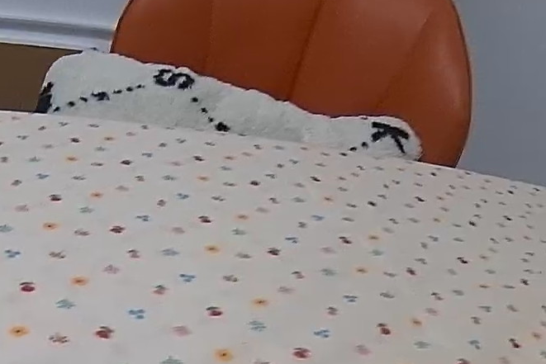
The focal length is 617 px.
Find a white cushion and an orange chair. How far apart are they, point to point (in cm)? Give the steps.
White cushion: pixel (229, 104), depth ≈ 72.6 cm
Orange chair: pixel (303, 33), depth ≈ 79.9 cm
Difference across the image ≈ 16.0 cm
Depth difference = 79.9 - 72.6 = 7.3 cm
Total distance = √(difference across the image² + depth difference²) = √(16.0² + 7.3²) = 17.6 cm
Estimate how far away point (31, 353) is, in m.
0.239
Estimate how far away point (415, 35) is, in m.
0.742
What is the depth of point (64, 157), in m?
0.389
